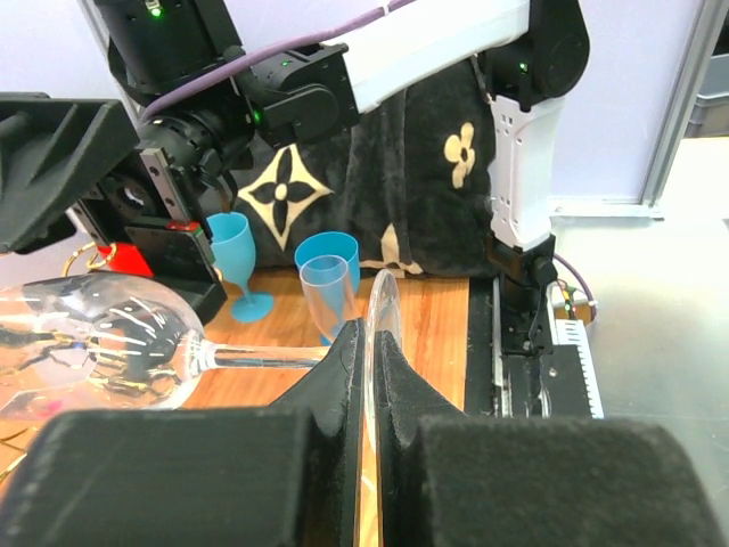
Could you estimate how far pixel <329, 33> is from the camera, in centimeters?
33.5 cm

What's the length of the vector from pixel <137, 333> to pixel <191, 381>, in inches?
1.1 in

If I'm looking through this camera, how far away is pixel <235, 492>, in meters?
0.030 m

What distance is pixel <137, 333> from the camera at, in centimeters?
17.6 cm

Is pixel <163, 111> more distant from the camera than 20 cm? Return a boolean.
True

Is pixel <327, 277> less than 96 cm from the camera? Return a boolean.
True

